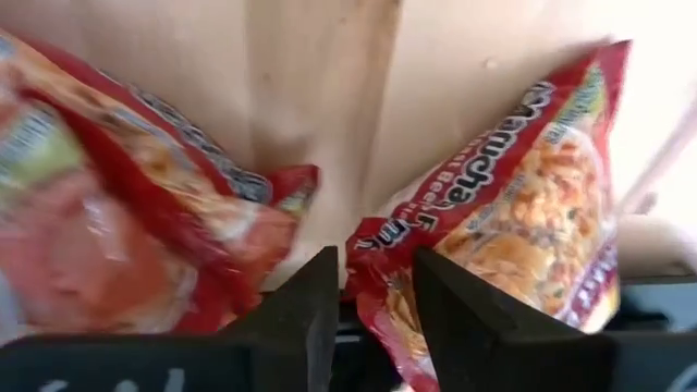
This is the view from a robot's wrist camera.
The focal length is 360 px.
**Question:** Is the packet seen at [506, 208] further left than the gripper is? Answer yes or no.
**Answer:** no

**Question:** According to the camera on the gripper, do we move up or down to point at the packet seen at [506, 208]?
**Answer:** up

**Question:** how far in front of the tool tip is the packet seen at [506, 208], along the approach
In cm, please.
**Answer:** 0.6 centimetres

